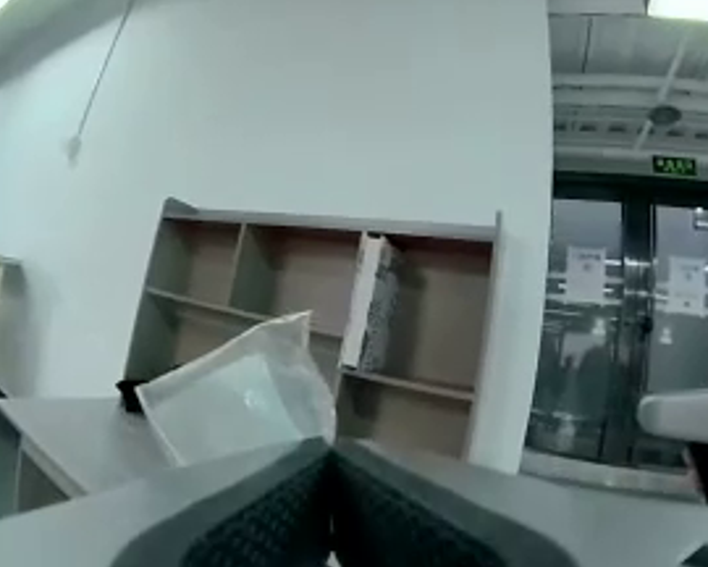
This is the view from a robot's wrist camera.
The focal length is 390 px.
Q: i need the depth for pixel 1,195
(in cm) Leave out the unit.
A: 193.0
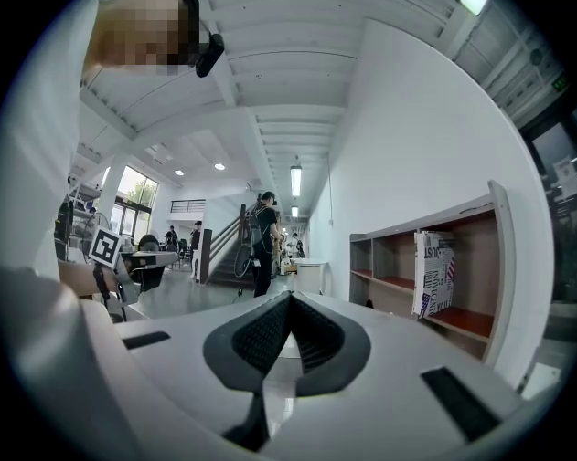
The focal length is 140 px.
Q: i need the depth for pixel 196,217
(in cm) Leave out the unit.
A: 445.1
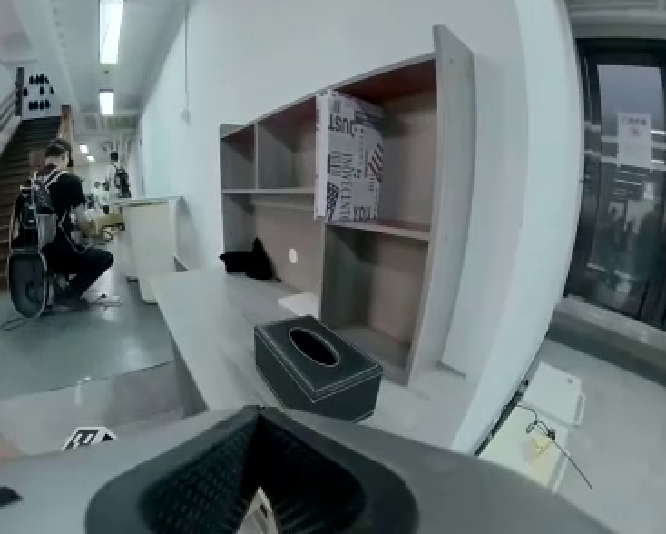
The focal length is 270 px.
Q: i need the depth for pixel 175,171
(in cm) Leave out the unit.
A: 214.7
